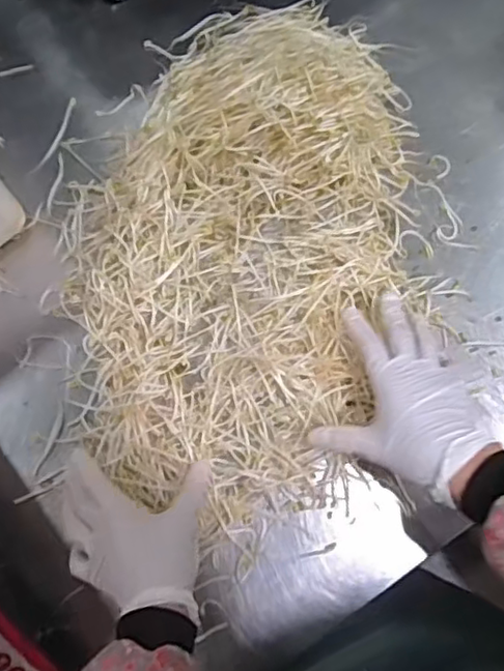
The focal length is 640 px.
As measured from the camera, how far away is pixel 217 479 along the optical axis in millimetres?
581

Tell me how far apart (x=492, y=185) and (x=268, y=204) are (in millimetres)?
234

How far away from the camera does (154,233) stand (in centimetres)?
61.8

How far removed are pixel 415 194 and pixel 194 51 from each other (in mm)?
289

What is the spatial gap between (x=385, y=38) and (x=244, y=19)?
0.160 meters

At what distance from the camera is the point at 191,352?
612 mm

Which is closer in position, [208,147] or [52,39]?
[208,147]

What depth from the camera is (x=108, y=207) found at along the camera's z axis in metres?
0.633

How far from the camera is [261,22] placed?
68.0cm

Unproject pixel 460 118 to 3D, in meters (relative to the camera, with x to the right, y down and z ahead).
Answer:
(0.223, -0.233, 0.664)

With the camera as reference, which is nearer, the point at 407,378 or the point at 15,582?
the point at 407,378

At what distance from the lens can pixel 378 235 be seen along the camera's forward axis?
25.06 inches

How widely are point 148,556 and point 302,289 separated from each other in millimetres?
272

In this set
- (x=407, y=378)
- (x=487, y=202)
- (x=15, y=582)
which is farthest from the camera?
(x=487, y=202)

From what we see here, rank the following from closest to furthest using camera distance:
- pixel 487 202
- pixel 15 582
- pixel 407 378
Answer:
pixel 407 378
pixel 15 582
pixel 487 202

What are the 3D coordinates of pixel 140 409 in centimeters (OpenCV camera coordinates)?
(-10.1, 6.6, 59.6)

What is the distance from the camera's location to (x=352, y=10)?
71.6 cm

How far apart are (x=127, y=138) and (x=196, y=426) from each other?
0.296m

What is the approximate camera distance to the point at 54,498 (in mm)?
601

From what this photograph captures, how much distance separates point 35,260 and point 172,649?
0.382m

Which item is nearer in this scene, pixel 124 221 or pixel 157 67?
pixel 124 221

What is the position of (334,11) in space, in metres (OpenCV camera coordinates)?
(0.096, -0.376, 0.714)

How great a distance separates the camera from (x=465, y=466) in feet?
1.541
